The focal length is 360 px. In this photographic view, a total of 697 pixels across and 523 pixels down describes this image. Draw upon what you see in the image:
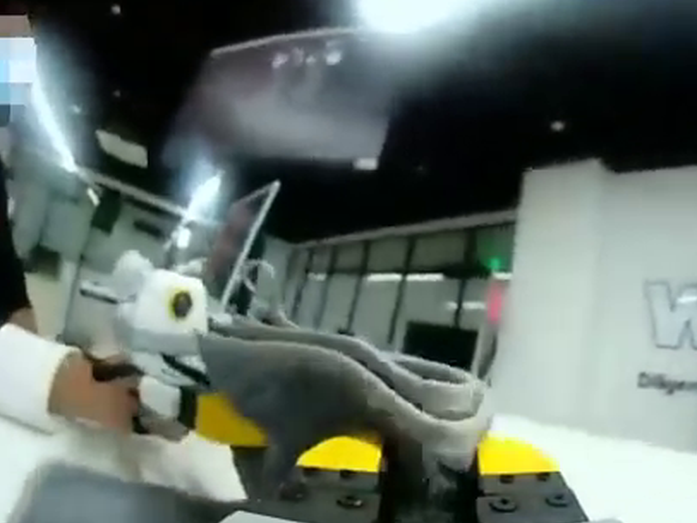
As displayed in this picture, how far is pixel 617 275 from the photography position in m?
2.052

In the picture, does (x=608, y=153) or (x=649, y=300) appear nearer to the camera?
(x=649, y=300)

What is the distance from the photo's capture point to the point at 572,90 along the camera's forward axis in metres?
1.969

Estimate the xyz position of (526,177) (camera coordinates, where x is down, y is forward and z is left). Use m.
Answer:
(-0.723, 2.746, -1.467)

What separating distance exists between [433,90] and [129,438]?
2775 millimetres

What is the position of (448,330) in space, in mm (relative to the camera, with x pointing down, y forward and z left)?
(627, 3179, -900)

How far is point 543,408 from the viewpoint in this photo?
6.789 ft

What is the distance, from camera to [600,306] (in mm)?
2089

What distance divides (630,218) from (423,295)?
8.292 ft

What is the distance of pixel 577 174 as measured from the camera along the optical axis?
2363 millimetres

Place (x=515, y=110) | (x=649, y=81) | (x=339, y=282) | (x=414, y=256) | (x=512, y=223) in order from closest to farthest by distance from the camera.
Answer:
(x=649, y=81), (x=515, y=110), (x=512, y=223), (x=414, y=256), (x=339, y=282)

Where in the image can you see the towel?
[359,391]

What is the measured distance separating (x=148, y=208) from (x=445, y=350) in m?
4.023

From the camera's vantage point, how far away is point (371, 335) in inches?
183.32

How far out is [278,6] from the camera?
1997 mm

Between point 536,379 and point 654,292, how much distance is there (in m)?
1.047

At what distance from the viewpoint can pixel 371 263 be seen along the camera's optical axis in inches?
200.24
